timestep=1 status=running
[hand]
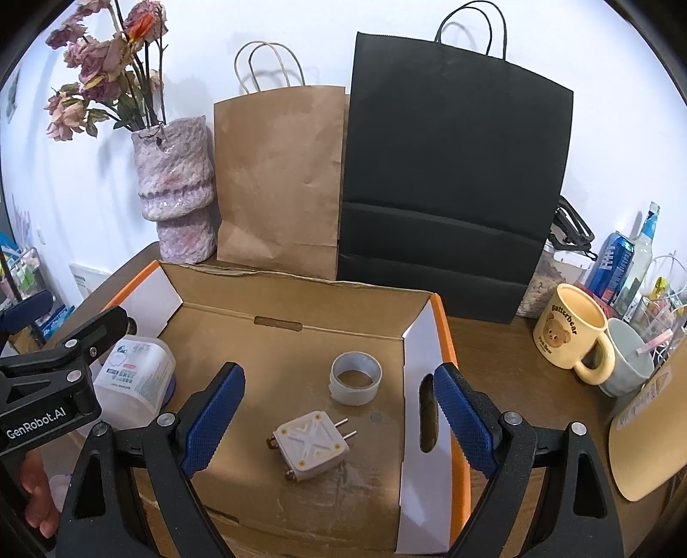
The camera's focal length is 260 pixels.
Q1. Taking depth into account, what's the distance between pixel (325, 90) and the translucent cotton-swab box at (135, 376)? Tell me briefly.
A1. Roughly 35.1 cm in a straight line.

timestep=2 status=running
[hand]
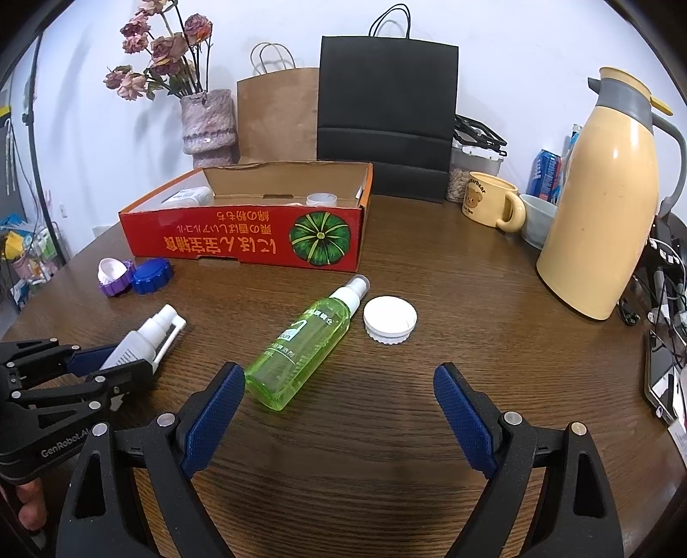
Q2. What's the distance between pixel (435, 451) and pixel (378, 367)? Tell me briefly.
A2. Just about 7.1 cm.

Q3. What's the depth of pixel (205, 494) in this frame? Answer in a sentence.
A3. It's roughly 9.9 cm from the lens.

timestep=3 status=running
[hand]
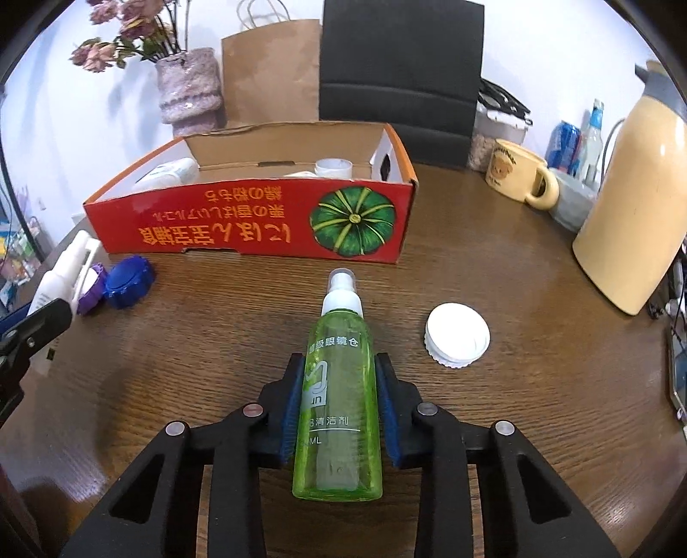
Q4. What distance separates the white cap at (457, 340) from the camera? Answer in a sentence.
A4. The depth is 13.7 cm.

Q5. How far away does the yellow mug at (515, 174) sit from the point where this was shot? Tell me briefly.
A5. Approximately 29.6 cm.

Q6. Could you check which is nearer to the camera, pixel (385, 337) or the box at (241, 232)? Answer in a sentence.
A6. That would be pixel (385, 337).

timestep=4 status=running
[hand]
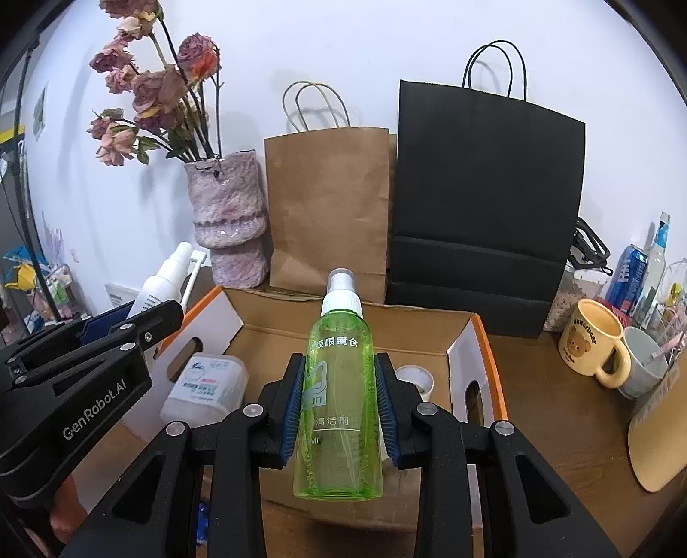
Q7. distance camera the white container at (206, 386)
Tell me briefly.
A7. Depth: 19.9 cm.

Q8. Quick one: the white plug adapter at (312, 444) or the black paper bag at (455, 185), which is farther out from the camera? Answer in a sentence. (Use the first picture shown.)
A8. The more distant is the black paper bag.

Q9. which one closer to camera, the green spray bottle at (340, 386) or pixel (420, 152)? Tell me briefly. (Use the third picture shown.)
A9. Closer: the green spray bottle at (340, 386)

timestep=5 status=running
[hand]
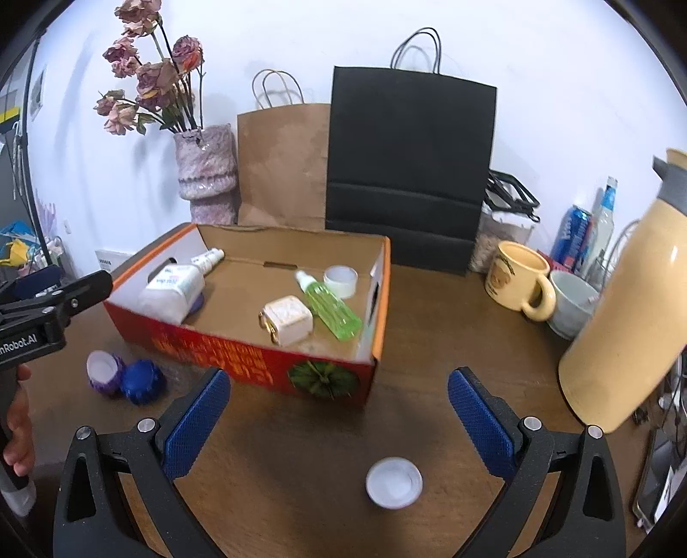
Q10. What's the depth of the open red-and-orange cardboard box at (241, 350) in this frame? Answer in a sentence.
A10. The open red-and-orange cardboard box at (241, 350) sits about 19.7 cm away.

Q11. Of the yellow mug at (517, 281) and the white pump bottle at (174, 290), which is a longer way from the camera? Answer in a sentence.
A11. That would be the yellow mug.

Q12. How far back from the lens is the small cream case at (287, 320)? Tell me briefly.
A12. About 26.4 cm from the camera.

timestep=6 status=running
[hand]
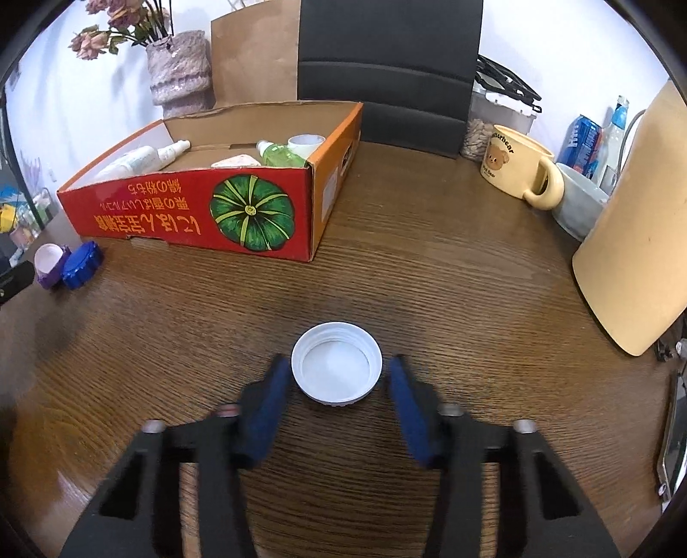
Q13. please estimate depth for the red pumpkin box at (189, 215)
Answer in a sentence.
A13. The red pumpkin box at (189, 215) sits about 15.5 cm away.

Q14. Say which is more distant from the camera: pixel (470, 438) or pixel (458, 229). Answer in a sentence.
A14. I think pixel (458, 229).

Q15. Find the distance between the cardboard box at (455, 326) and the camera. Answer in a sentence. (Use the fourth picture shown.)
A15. I'd estimate 28.1 cm.

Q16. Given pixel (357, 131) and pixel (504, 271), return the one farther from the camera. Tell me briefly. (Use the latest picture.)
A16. Pixel (357, 131), by depth.

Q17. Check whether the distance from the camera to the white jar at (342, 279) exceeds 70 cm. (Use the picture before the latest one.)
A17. No

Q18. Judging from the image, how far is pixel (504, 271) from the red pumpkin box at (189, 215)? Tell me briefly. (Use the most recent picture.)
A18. About 23.8 cm apart.

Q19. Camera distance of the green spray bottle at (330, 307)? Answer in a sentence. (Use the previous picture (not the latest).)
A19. It's about 29.1 cm away.

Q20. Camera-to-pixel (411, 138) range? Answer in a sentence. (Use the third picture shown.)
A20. That's 36.1 cm.

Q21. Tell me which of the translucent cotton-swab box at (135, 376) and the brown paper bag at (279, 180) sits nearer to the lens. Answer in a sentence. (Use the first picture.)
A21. The translucent cotton-swab box sits closer.

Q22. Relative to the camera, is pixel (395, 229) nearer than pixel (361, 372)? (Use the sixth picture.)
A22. No

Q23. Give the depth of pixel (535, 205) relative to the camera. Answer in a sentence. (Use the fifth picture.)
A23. It's 34.0 cm away.

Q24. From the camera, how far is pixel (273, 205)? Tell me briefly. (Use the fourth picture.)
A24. 40.9 cm or so.

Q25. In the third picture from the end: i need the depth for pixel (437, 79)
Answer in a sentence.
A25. It's about 27.5 cm away.

